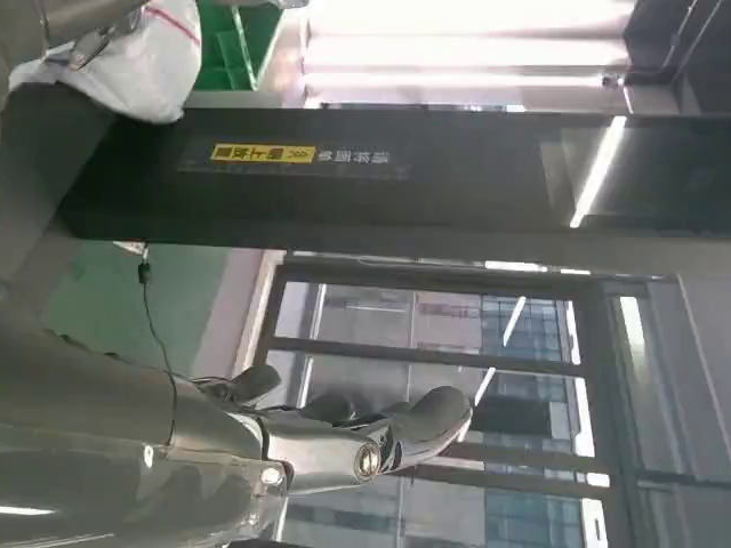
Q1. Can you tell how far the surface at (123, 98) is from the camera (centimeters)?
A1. The surface at (123, 98) lies at roughly 39.3cm from the camera.

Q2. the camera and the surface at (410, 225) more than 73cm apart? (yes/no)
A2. no

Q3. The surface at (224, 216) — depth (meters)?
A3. The camera sees the surface at (224, 216) at a depth of 0.384m.

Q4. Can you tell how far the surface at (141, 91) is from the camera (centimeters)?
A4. The distance between the lens and the surface at (141, 91) is 39.7cm.

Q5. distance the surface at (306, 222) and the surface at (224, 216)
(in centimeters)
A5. Going straight from the surface at (306, 222) to the surface at (224, 216) covers 6.7cm.

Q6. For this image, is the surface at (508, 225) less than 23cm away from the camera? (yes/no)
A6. no

